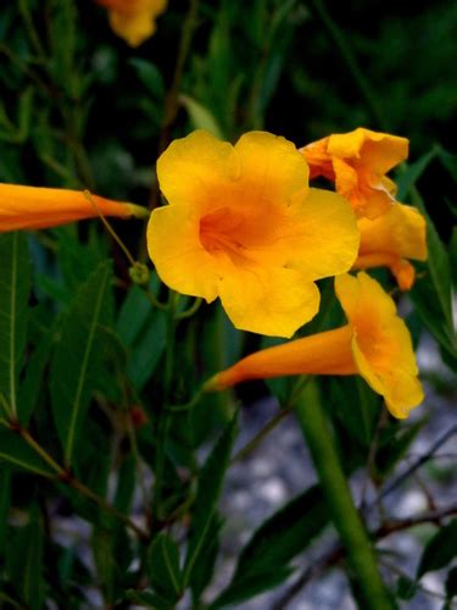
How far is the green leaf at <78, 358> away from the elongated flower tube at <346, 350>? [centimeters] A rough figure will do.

Around 6 centimeters, point to point.

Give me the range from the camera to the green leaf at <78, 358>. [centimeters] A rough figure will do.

It's about 33 centimeters away.

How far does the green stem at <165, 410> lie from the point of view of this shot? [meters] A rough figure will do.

0.34 meters, roughly.

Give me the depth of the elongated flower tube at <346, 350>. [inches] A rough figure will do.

About 13 inches.

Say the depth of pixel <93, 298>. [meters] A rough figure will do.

That's 0.32 meters.

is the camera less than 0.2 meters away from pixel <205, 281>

nope

